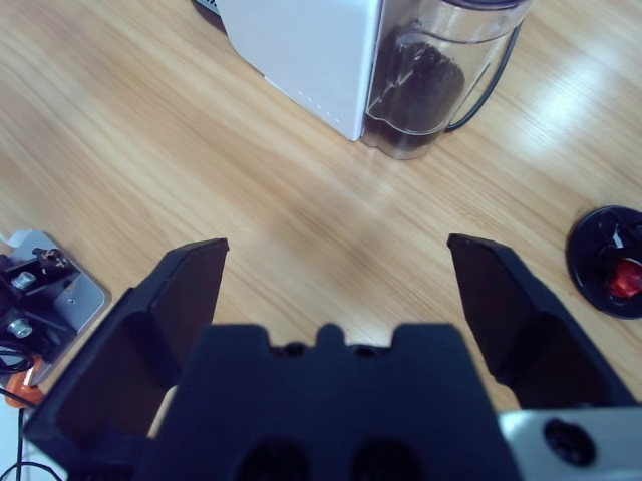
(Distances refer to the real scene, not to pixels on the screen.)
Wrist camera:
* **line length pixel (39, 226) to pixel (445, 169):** 16.4 inches
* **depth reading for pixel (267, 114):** 12.4 inches
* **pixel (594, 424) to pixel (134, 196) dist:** 14.1 inches
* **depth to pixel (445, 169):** 12.0 inches
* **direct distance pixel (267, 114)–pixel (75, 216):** 8.7 inches
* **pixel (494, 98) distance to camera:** 12.5 inches
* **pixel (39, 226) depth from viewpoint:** 11.6 inches
